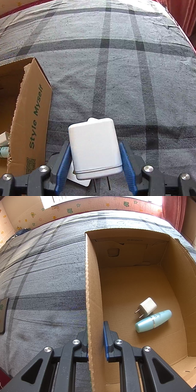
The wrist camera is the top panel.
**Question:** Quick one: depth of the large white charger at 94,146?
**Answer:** ~9.9cm.

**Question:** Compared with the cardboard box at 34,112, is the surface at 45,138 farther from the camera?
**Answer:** Yes.

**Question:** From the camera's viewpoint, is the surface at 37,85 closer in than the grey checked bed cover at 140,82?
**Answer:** Yes.

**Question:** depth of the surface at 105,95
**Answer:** ~30.3cm.

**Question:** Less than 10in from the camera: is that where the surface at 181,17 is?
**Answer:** No.

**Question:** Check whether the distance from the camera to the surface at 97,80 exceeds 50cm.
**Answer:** No.

